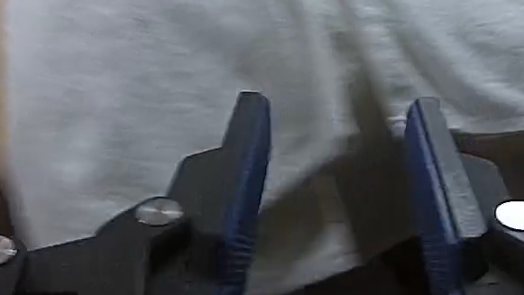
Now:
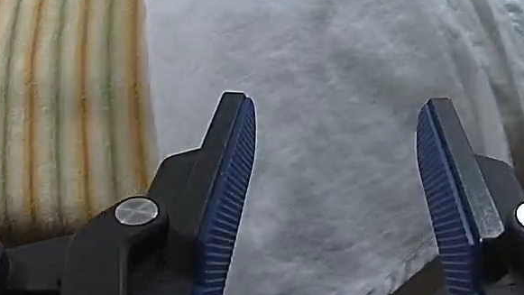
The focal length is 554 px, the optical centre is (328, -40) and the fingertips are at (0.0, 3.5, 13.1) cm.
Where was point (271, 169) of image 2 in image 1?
[92, 114]
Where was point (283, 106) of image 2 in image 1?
[107, 56]
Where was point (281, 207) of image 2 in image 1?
[100, 149]
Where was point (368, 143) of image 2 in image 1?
[192, 90]
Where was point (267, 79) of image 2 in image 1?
[94, 34]
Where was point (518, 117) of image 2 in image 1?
[361, 64]
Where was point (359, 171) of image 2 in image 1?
[182, 117]
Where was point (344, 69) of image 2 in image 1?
[172, 21]
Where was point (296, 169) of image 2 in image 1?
[117, 113]
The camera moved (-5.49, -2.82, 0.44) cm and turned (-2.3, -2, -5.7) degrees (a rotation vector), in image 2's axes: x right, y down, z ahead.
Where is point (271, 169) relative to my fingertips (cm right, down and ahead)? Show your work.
In image 1: (92, 114)
Lens distortion: too large to triangulate
Depth: about 15.5 cm
Right of the camera: about -1.7 cm
Down from the camera: about 6.2 cm
From the fingertips = (right, down, depth) - fingertips = (-1.7, 6.2, 15.5) - (0.0, 3.5, 13.1) = (-1.7, 2.7, 2.4) cm
Between the fingers? no
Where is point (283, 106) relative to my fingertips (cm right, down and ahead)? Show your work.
In image 1: (107, 56)
Lens distortion: too large to triangulate
Depth: about 17.1 cm
Right of the camera = (x - centre x) * depth / focal length = (283 - 328) * 17.1 / 554 = -1.4 cm
Down from the camera = (y - centre y) * depth / focal length = (106 - (-40)) * 17.1 / 554 = 4.5 cm
From the fingertips = (right, down, depth) - fingertips = (-1.4, 4.5, 17.1) - (0.0, 3.5, 13.1) = (-1.4, 1.0, 4.0) cm
Between the fingers? no
